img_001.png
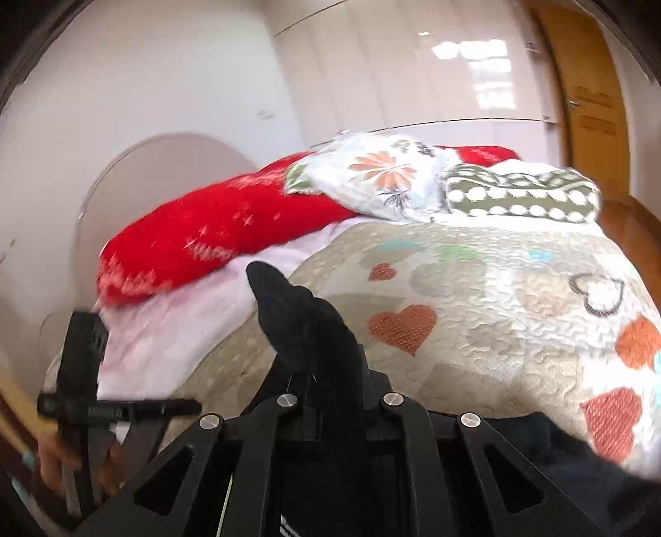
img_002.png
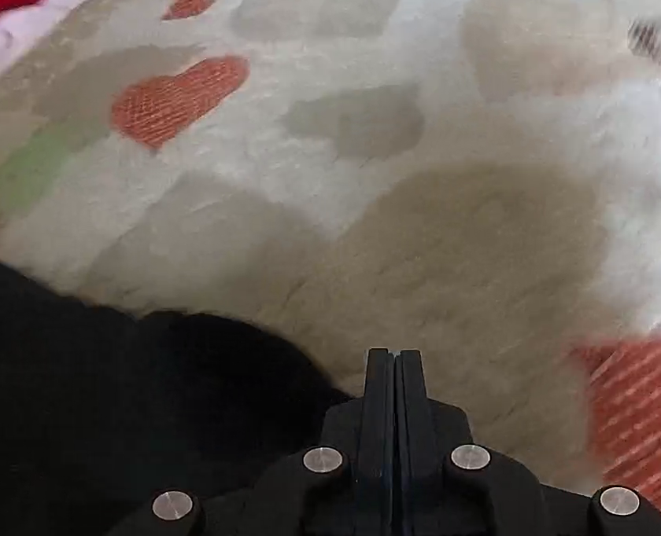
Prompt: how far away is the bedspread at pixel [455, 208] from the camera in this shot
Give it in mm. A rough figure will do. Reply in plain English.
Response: Close to 171 mm.

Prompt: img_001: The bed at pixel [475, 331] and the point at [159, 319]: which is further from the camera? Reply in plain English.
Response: Farther: the point at [159, 319]

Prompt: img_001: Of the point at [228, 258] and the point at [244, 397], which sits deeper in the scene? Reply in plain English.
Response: The point at [228, 258] is the more distant one.

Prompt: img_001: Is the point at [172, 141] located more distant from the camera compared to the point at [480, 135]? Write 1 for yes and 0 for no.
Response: 0

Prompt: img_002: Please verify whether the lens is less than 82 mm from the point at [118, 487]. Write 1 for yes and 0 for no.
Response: 0

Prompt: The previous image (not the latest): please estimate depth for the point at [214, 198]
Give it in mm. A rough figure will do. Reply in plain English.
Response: The depth is 657 mm.

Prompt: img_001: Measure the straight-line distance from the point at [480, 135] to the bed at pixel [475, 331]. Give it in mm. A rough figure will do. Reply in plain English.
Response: The distance is about 1920 mm.

